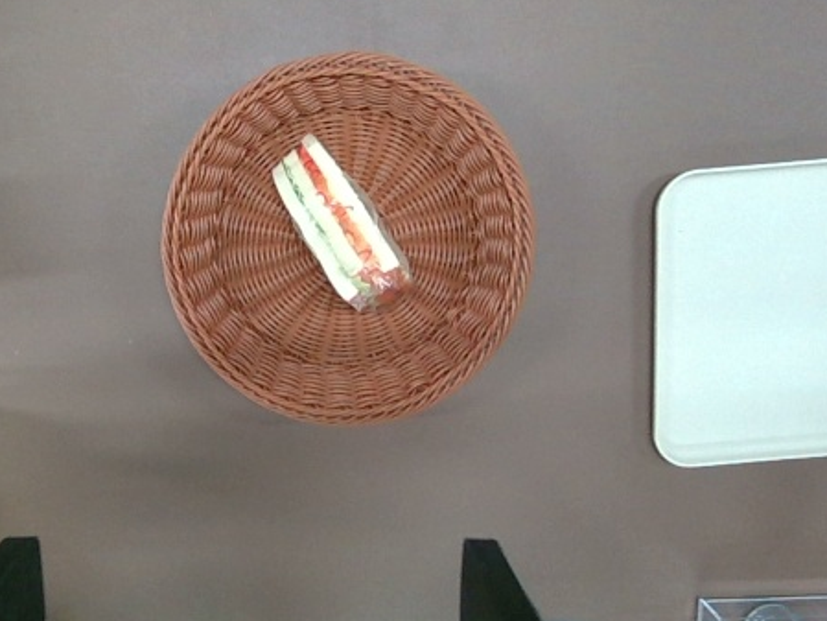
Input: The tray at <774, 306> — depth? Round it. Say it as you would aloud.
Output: Sixty-two centimetres.
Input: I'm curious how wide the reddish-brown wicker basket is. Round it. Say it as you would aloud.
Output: Twenty-nine centimetres.
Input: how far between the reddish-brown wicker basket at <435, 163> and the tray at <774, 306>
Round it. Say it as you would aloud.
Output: Thirty-three centimetres.
